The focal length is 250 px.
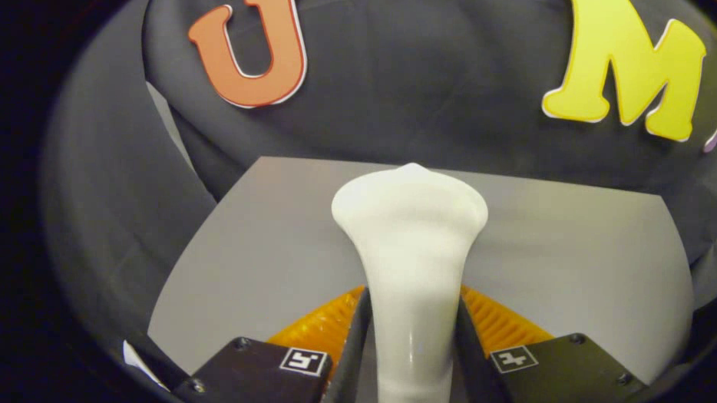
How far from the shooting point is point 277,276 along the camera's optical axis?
0.507 ft

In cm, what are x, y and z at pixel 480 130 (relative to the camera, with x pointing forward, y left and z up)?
(33.7, -18.7, 12.9)

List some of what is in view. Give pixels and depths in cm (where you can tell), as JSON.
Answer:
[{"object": "black cloth booth wall", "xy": [419, 67], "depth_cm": 29.4}, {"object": "white garment steamer", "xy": [410, 259]}]

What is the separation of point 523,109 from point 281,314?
40.0 centimetres

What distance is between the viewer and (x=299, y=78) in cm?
35.8

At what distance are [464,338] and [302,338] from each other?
6.8cm

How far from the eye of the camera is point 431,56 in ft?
0.901

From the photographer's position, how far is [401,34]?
0.261m

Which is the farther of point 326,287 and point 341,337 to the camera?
point 326,287

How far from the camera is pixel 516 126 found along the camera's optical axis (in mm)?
306

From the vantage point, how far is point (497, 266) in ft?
0.421

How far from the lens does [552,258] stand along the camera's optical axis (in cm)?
11.7

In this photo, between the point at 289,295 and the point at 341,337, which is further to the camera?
the point at 289,295

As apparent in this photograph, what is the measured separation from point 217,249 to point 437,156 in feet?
1.195

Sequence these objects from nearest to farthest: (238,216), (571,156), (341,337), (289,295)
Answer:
(341,337), (289,295), (238,216), (571,156)

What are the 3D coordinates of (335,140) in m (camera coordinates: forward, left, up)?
(0.444, 0.045, 0.126)

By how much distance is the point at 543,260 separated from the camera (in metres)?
0.119

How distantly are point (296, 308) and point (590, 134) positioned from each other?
465 mm
